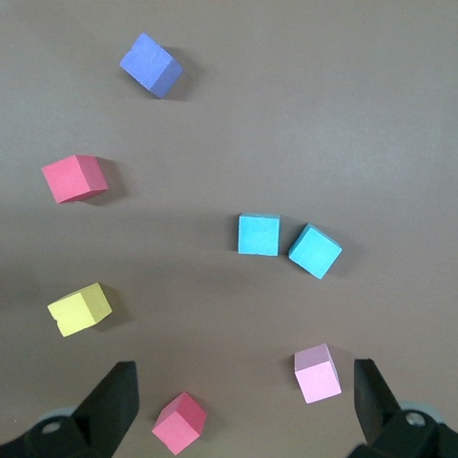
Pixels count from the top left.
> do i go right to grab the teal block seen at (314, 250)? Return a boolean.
True
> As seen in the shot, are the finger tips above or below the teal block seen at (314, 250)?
Below
